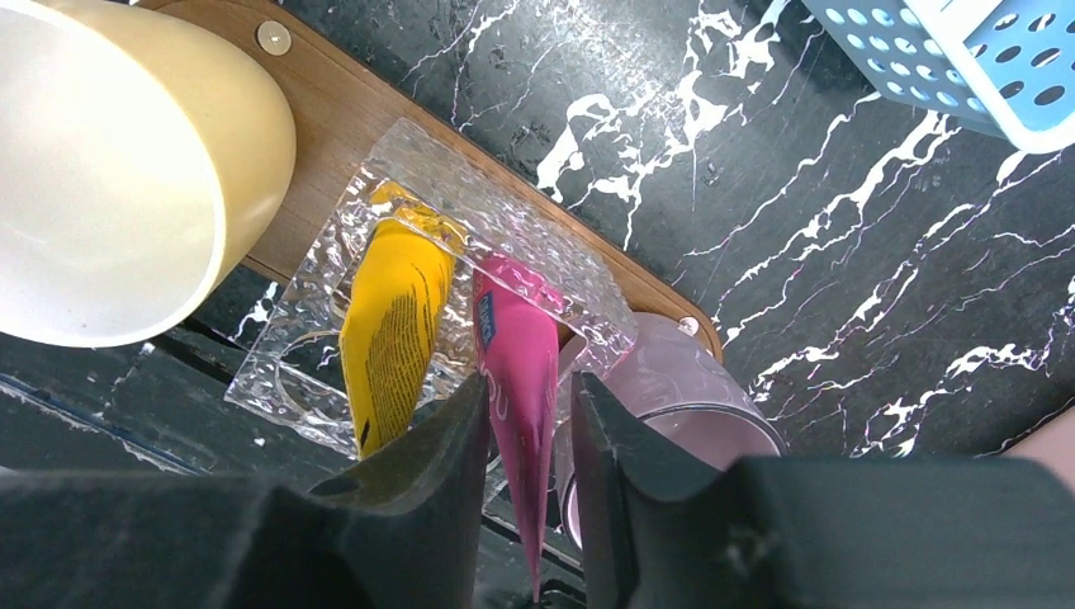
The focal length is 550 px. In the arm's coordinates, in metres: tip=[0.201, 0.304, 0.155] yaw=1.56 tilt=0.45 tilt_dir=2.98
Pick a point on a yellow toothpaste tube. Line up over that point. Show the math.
Yellow toothpaste tube: at (405, 272)
Going straight down, the gripper lands at: (531, 380)
Gap right in the picture ≈ -0.029 m
Gap up in the picture ≈ 0.034 m
Picture right, in the arm's axes = (cos(yaw), sin(yaw)) = (cos(1.56), sin(1.56)) = (0.011, 1.000)
Picture up, in the arm's axes = (-sin(yaw), cos(yaw)) = (-1.000, 0.011)
Move = gap right * picture right + gap up * picture up = -0.029 * (0.011, 1.000) + 0.034 * (-1.000, 0.011) = (-0.034, -0.029) m
Target = tip + move = (0.201, 0.304) + (-0.034, -0.029) = (0.167, 0.275) m
Distance to move = sqrt((-0.034)^2 + (-0.029)^2) = 0.045 m
Lined up already (within 0.02 m)? 0.045 >= 0.02, so no
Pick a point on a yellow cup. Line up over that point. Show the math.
Yellow cup: at (147, 123)
Going straight down, the gripper lands at: (531, 380)
Gap right in the picture ≈ -0.088 m
Gap up in the picture ≈ 0.066 m
Picture right, in the arm's axes = (cos(yaw), sin(yaw)) = (cos(1.56), sin(1.56)) = (0.011, 1.000)
Picture up, in the arm's axes = (-sin(yaw), cos(yaw)) = (-1.000, 0.011)
Move = gap right * picture right + gap up * picture up = -0.088 * (0.011, 1.000) + 0.066 * (-1.000, 0.011) = (-0.067, -0.087) m
Target = tip + move = (0.201, 0.304) + (-0.067, -0.087) = (0.134, 0.217) m
Distance to move = sqrt((-0.067)^2 + (-0.087)^2) = 0.110 m
Lined up already (within 0.02 m)? 0.110 >= 0.02, so no
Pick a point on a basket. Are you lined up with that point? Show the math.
Basket: at (965, 57)
Going straight down, the gripper lands at: (531, 380)
Gap right in the picture ≈ 0.143 m
Gap up in the picture ≈ 0.082 m
Picture right, in the arm's axes = (cos(yaw), sin(yaw)) = (cos(1.56), sin(1.56)) = (0.011, 1.000)
Picture up, in the arm's axes = (-sin(yaw), cos(yaw)) = (-1.000, 0.011)
Move = gap right * picture right + gap up * picture up = 0.143 * (0.011, 1.000) + 0.082 * (-1.000, 0.011) = (-0.080, 0.144) m
Target = tip + move = (0.201, 0.304) + (-0.080, 0.144) = (0.121, 0.448) m
Distance to move = sqrt((-0.080)^2 + 0.144^2) = 0.165 m
Lined up (within 0.02 m)? 0.165 >= 0.02, so no
